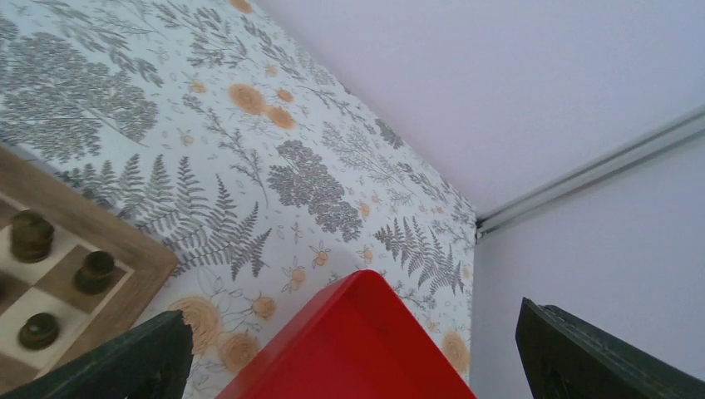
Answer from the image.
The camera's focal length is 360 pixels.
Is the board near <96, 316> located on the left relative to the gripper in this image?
Yes.
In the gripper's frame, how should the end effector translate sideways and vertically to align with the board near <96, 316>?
0.147 meters to the left and 0.070 meters down.
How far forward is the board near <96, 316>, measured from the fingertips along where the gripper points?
0.075 meters.
